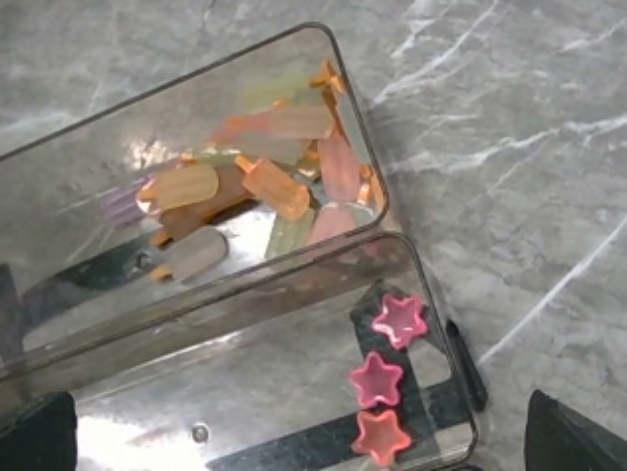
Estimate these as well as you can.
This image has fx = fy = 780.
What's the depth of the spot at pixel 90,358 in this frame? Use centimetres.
34.6 centimetres.

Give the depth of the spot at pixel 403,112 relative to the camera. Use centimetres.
32.9 centimetres.

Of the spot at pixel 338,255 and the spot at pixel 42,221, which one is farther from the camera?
The spot at pixel 42,221.

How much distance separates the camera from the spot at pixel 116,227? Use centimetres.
35.2 centimetres.

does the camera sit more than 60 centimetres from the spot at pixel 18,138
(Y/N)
N.

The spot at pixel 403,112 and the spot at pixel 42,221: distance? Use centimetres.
17.1 centimetres.

